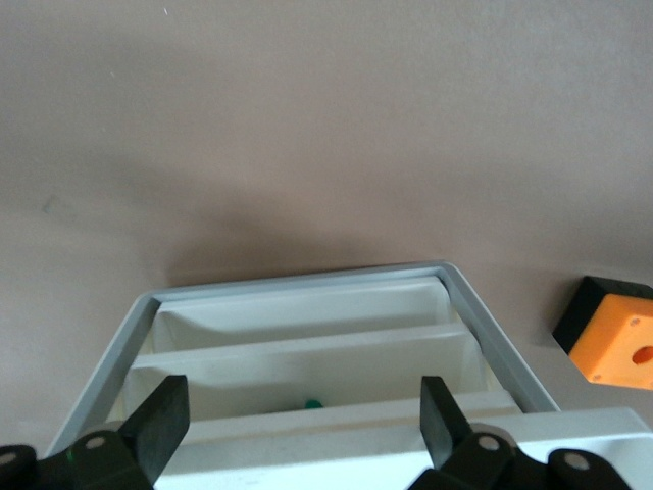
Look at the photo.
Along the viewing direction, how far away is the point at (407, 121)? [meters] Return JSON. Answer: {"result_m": 0.305}
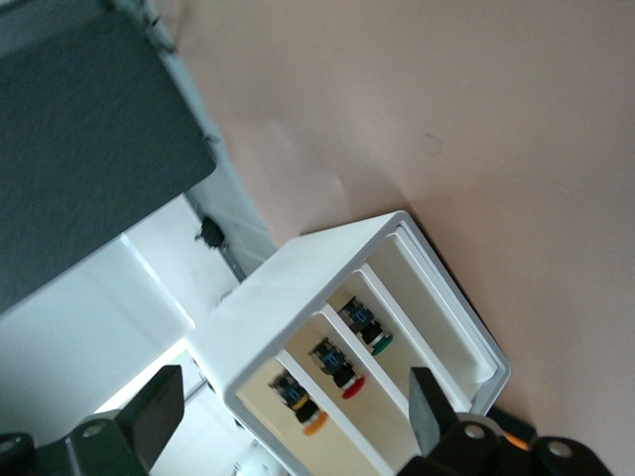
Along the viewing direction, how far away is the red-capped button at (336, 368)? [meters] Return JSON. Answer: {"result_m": 0.495}
